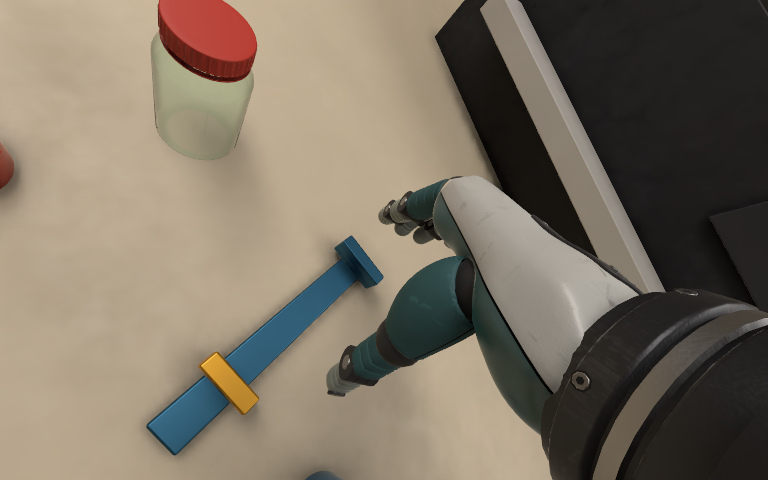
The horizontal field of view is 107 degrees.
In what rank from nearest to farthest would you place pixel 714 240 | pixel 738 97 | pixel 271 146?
pixel 271 146 < pixel 738 97 < pixel 714 240

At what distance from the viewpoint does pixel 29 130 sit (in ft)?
0.71

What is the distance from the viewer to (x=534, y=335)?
6.9 centimetres

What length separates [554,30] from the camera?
0.49 metres

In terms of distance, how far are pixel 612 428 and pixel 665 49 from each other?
1.888 feet

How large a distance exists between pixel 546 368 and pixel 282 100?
39.3 centimetres

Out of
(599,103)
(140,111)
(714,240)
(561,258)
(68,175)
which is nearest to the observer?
(561,258)

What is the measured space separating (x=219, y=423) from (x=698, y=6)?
0.71 metres

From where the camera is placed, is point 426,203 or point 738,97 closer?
point 426,203

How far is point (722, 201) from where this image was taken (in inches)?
15.28

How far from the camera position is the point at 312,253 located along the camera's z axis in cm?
31.6

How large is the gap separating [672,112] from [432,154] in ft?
1.11

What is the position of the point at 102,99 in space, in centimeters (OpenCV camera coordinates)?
(-24.4, -12.2, 25.0)

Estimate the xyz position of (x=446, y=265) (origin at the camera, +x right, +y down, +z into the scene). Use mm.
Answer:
(22, 9, 101)

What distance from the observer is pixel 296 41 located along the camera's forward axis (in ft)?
1.33

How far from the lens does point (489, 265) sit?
8.8cm

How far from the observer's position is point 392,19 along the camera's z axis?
1.891 ft

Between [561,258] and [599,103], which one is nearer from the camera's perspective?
[561,258]

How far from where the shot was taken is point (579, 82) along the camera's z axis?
47.7 centimetres

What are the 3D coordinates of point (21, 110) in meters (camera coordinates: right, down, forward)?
(-0.274, -0.098, 0.218)

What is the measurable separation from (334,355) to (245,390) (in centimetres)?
9.4

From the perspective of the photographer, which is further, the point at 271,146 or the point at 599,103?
the point at 599,103

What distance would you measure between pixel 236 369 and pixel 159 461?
6.9 centimetres
